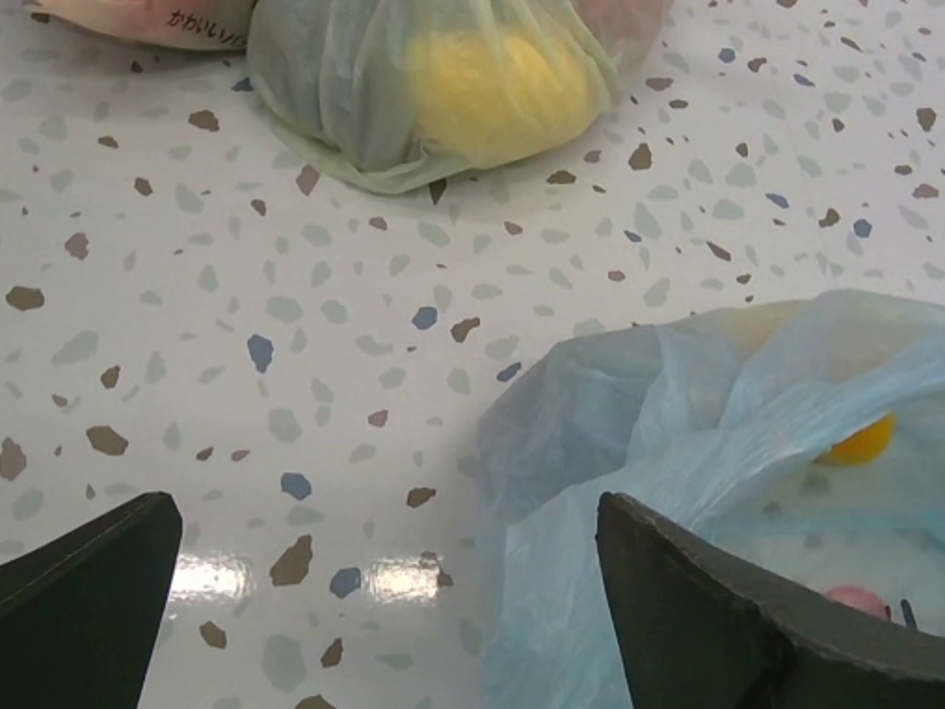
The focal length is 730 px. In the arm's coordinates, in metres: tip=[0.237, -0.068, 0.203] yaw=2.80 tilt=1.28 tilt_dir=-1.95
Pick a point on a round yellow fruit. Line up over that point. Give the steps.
Round yellow fruit: at (510, 95)
Spot straight below the gripper: (356, 628)
Error right in the image: about 0.065 m
Error up in the image: about 0.242 m
Image right, in the arm's axes = (cos(yaw), sin(yaw)) = (cos(2.80), sin(2.80)) = (-0.942, 0.335)
Image up, in the arm's axes = (-sin(yaw), cos(yaw)) = (-0.335, -0.942)
Move = error right * image right + error up * image up = 0.065 * (-0.942, 0.335) + 0.242 * (-0.335, -0.942) = (-0.142, -0.206) m
Target = tip + move = (0.237, -0.068) + (-0.142, -0.206) = (0.095, -0.274) m
Distance to move = sqrt((-0.142)^2 + (-0.206)^2) = 0.250 m
Lined up to begin with (within 0.02 m)? 0.250 >= 0.02, so no
